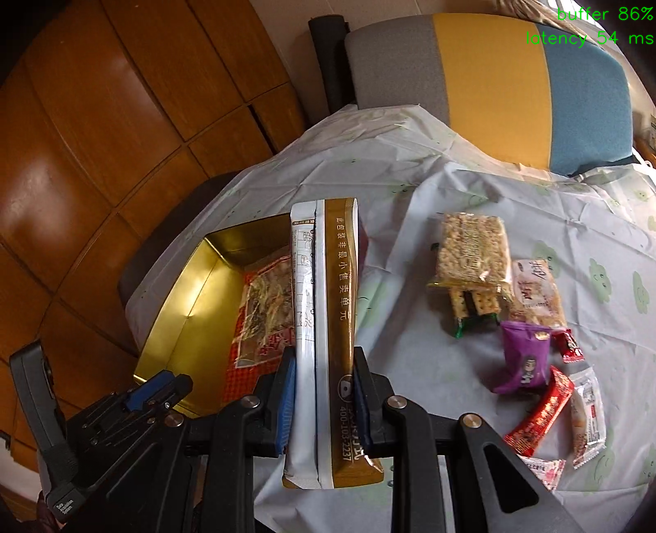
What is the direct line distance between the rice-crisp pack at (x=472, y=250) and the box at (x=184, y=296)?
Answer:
0.401 m
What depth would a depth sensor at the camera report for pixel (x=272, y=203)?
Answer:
0.476 m
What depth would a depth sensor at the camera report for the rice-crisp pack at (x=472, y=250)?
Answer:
0.210 m
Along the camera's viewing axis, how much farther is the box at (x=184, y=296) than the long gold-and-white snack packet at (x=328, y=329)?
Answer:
0.250 m
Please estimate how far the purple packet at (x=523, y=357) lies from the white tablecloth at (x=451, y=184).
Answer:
0.272 m
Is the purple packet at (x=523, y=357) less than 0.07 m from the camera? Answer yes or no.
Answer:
No
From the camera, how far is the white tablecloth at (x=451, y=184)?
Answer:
0.319 m
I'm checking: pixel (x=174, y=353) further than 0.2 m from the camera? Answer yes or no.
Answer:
Yes
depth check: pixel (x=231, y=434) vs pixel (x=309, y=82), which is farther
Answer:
Pixel (x=309, y=82)
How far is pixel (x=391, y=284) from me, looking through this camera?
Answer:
0.270 m
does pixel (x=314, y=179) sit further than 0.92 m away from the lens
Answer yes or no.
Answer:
No
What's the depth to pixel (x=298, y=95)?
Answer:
1.153 m
